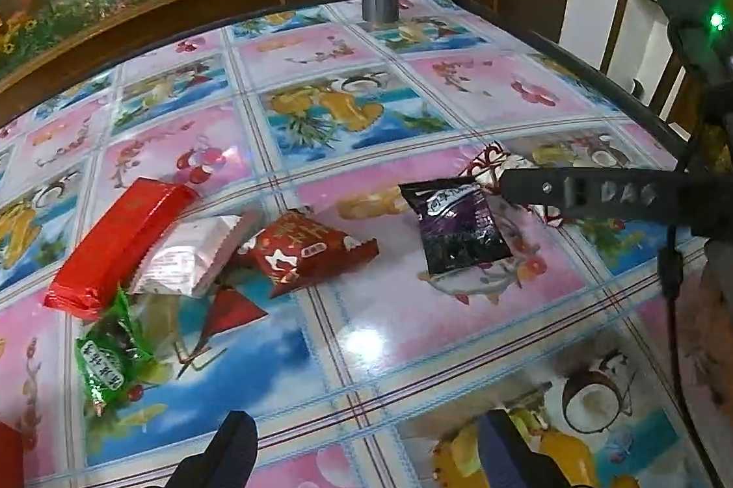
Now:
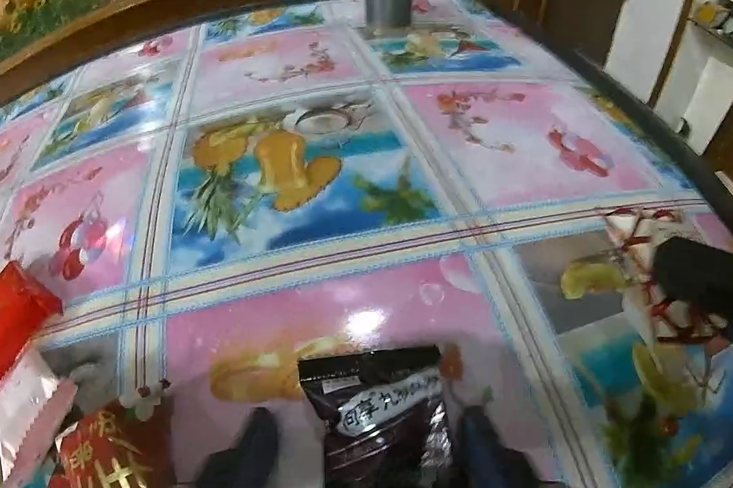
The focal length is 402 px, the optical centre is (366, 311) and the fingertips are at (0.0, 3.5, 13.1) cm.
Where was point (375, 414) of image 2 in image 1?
[448, 198]
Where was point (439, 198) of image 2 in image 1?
[450, 120]
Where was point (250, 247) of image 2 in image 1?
[341, 149]
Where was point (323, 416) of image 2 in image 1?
[417, 210]
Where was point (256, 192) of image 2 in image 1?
[332, 123]
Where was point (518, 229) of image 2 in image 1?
[501, 132]
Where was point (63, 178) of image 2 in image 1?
[156, 133]
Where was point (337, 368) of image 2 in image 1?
[420, 186]
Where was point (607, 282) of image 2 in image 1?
[560, 157]
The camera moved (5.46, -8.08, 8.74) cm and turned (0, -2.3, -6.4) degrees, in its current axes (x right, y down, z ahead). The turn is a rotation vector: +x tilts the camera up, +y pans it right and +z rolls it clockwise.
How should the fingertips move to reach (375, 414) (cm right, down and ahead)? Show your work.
In image 1: (448, 198)
Lens distortion: small
With the camera's turn undone = (448, 198) rotated by (0, 2.3, 6.4) degrees = (477, 208)
Parallax in y = 208 - 414 = -206 px
Pixels from centre = 208 - 311 = -103 px
Depth = (focal length · move down - pixels from centre · move ahead) / parallax = (402 · (-8.08) - (-103) · 8.74) / (-206) = (-3248.16 - (-900.22)) / (-206) = -2347.94 / (-206) = 11.4 cm
Right of the camera = (x - centre x) · depth / focal length = (375 - 366) · 11.4 / 402 = 0.3 cm
Down from the camera = (y - centre y) · depth / focal length = (414 - 311) · 11.4 / 402 = 2.9 cm
Offset = (right, down, depth) - fingertips = (0.3, 2.9, 11.4) - (0.0, 3.5, 13.1) = (0.3, -0.6, -1.7) cm
Is that point where the fingertips would close? yes
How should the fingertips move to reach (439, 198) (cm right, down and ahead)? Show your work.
In image 1: (450, 120)
Lens distortion: too large to triangulate
Depth by eye ≈ 18.0 cm
Right of the camera ≈ 3.4 cm
Down from the camera ≈ -5.3 cm
Offset = (right, down, depth) - fingertips = (3.4, -5.3, 18.0) - (0.0, 3.5, 13.1) = (3.4, -8.8, 4.9) cm
Is that point where the fingertips would close? no
